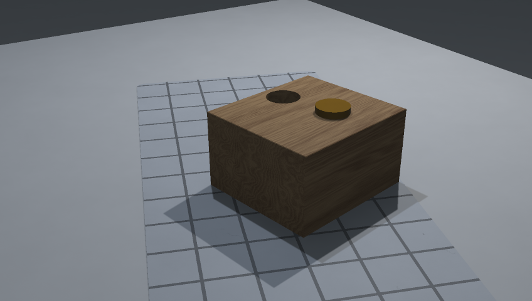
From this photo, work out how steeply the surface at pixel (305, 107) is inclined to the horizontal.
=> 0°
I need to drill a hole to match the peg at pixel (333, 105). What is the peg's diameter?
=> 0.031 m
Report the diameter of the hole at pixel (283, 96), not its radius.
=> 0.032 m
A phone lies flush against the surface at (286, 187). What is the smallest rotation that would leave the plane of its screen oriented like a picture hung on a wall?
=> 0°
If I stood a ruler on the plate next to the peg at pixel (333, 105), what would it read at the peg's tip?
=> 0.006 m
